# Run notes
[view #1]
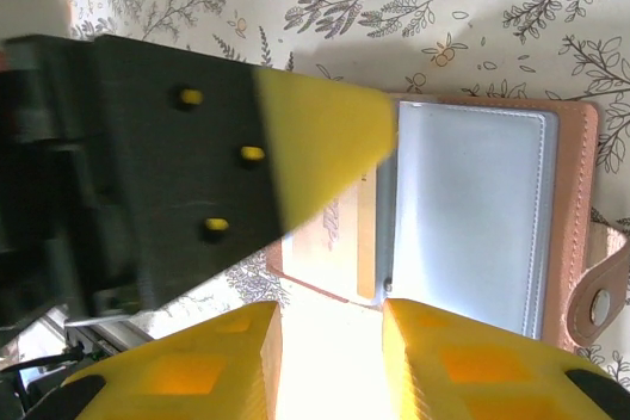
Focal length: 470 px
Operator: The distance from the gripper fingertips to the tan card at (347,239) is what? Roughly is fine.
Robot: 127 mm.
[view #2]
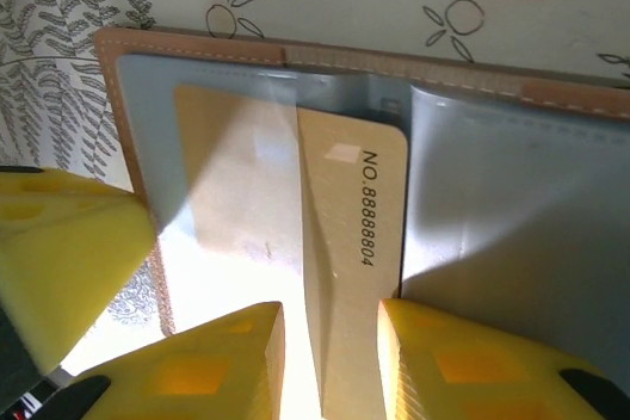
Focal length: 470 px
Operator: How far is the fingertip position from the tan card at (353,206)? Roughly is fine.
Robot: 25 mm.
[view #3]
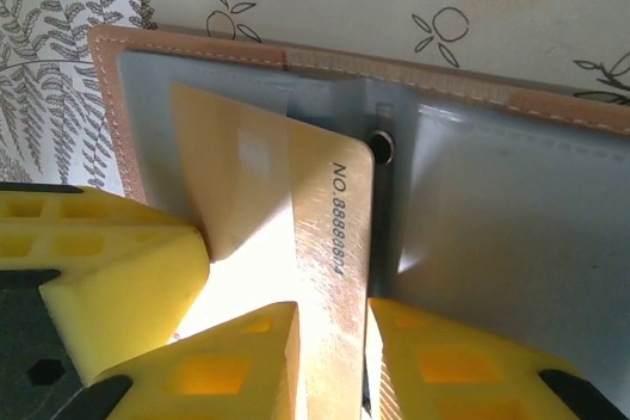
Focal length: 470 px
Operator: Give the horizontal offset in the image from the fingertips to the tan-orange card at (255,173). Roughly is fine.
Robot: Left by 16 mm.
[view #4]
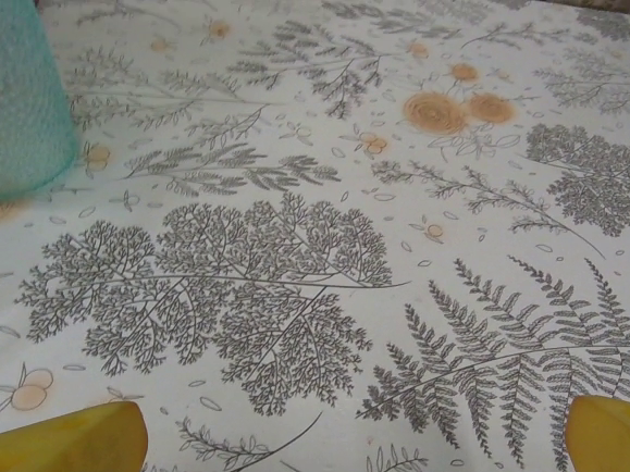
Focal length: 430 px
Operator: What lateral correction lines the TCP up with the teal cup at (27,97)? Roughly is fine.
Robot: Left by 125 mm.
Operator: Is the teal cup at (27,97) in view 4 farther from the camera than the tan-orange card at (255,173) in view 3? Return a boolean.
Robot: True
